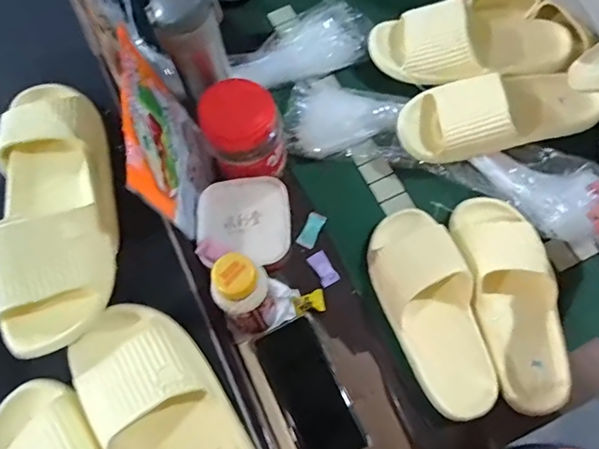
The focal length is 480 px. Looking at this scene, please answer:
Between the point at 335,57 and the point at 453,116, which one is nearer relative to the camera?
the point at 453,116

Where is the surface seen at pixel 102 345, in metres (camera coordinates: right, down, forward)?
(-0.191, 0.117, 0.468)

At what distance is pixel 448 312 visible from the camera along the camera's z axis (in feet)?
1.824

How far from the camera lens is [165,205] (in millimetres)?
490

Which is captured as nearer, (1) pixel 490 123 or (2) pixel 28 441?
(2) pixel 28 441

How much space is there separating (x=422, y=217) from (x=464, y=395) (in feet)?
0.709

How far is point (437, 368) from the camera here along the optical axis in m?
0.534

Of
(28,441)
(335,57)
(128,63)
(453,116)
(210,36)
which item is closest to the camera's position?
(28,441)

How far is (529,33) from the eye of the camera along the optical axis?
2.194 feet

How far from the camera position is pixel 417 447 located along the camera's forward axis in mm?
525

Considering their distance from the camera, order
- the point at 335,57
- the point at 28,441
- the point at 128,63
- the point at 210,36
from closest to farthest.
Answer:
the point at 28,441
the point at 128,63
the point at 210,36
the point at 335,57

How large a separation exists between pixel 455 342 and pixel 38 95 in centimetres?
55.5

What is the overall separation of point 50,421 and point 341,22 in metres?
0.624

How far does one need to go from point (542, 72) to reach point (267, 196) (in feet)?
1.389

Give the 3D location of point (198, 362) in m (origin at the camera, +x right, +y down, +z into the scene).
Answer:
(-0.096, 0.131, 0.459)

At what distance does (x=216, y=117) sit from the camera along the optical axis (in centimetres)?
54.9

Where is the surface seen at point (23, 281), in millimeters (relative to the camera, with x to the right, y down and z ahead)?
(-245, 50, 431)

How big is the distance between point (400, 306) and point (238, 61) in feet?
1.352

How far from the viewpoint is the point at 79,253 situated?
0.457 metres

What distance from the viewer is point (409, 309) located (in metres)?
0.558

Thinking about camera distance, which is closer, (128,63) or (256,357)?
(128,63)

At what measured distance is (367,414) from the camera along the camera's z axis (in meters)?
0.543

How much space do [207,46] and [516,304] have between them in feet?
1.512
